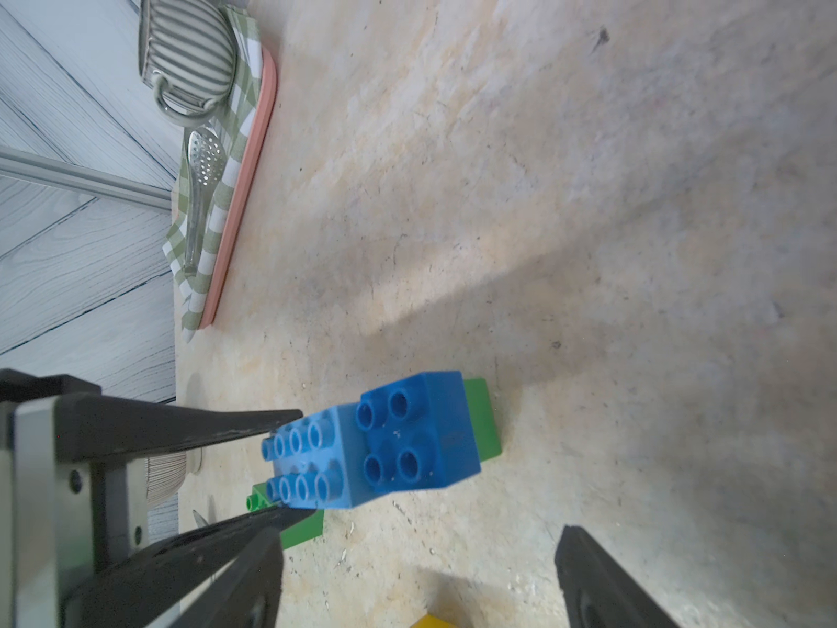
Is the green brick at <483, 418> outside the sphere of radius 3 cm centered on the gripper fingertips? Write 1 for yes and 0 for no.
1
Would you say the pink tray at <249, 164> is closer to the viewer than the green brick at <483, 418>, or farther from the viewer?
farther
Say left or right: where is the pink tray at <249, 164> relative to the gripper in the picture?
left
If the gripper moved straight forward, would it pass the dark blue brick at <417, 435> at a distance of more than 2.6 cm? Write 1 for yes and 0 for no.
0
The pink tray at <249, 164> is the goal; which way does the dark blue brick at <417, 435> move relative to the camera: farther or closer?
farther
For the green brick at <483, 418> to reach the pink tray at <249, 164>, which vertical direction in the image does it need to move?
up
